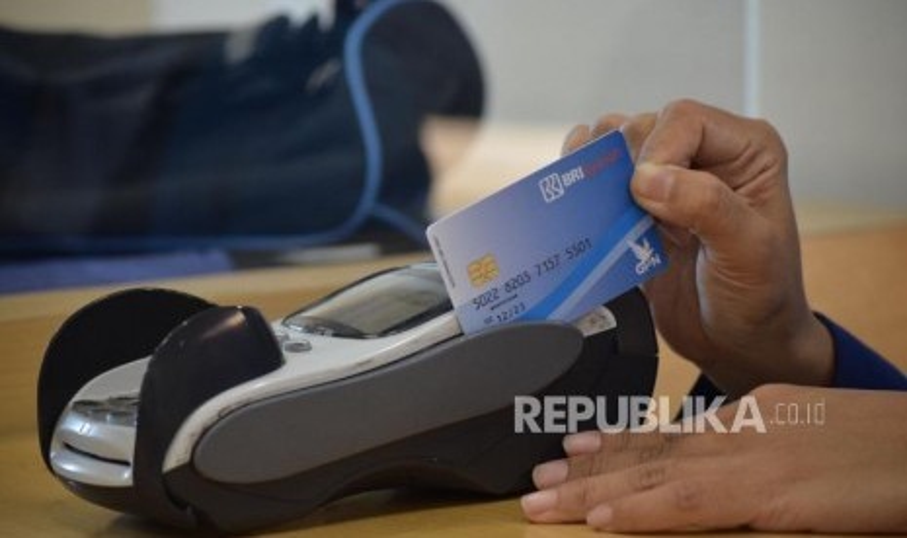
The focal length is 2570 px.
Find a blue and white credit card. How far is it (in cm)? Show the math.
Location: (549, 242)
Edge pixels: (447, 287), (636, 205)
Apparent size = sqrt((636 - 447)**2 + (287 - 205)**2) = 206 px
Actual size ~ 8.2 cm
Depth = focal length * actual size / apparent size = 2570 * 8.2 / 206 = 102.3 cm
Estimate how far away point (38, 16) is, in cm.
149.3
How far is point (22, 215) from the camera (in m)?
1.475
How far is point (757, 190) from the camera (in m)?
1.133
